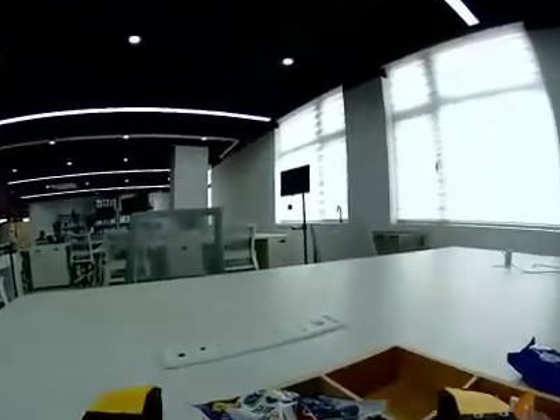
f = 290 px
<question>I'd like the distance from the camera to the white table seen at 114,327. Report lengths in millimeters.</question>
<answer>around 429 millimeters</answer>
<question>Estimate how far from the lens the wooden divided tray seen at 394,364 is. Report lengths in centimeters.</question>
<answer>around 24.4 centimeters</answer>
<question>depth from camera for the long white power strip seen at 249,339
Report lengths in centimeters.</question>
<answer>around 39.5 centimeters</answer>
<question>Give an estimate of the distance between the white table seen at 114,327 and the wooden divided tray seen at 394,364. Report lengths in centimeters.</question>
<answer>around 46.1 centimeters</answer>
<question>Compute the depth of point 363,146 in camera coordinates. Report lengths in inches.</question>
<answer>around 124.2 inches</answer>
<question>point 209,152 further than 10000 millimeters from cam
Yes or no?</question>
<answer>no</answer>
